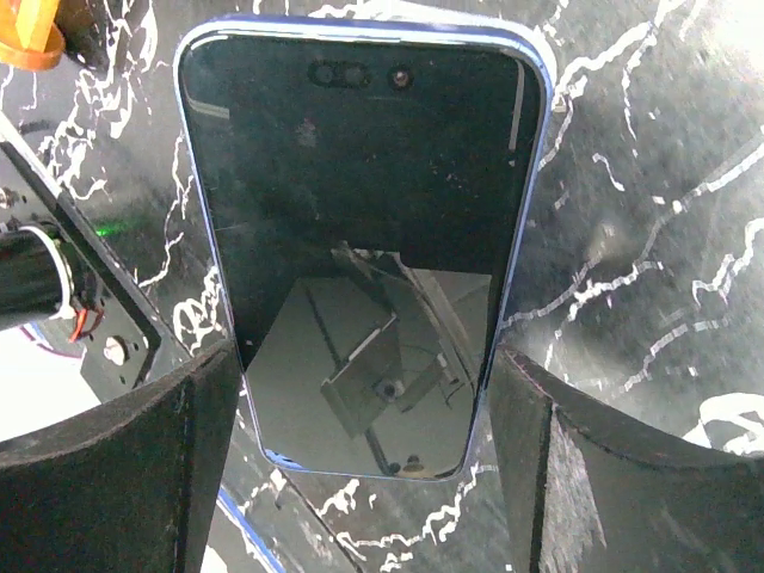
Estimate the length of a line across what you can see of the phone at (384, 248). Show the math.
True span ≈ 6.8 cm
Opposite edges: (212, 242), (515, 254)
Span in the image = √((515 − 212)² + (254 − 242)²) = 303 px
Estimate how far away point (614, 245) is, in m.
0.165
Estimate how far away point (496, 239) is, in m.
0.113
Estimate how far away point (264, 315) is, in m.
0.126
